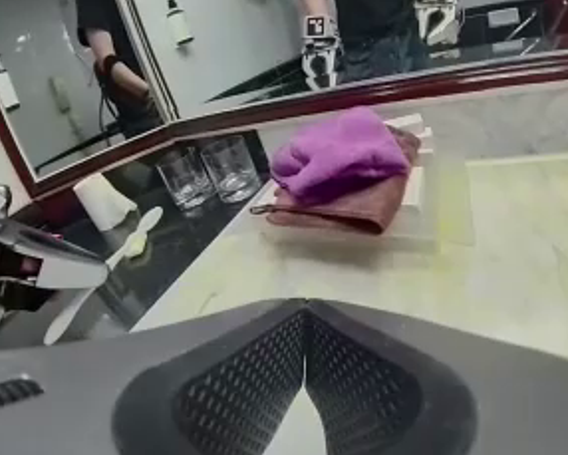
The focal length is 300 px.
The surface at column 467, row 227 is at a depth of 0.282 m.
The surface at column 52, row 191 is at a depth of 0.627 m.
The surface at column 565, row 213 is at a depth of 0.235 m.
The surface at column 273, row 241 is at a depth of 0.389 m.
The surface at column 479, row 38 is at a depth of 1.720 m.
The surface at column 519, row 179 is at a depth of 0.296 m.
